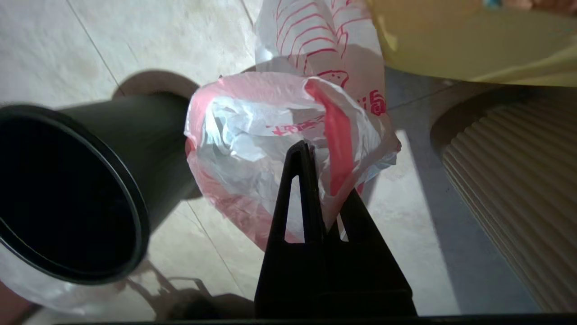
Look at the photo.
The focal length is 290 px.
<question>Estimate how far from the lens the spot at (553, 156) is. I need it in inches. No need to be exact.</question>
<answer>Its depth is about 9 inches.</answer>
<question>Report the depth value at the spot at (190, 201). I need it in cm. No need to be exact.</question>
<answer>I'd say 67 centimetres.</answer>
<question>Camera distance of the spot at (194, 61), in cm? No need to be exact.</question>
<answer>That's 54 centimetres.</answer>
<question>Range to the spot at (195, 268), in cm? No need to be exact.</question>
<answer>Depth: 73 centimetres.</answer>
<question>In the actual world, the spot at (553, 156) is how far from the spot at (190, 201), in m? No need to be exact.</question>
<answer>~0.62 metres</answer>
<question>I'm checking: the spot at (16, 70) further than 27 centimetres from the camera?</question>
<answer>Yes</answer>
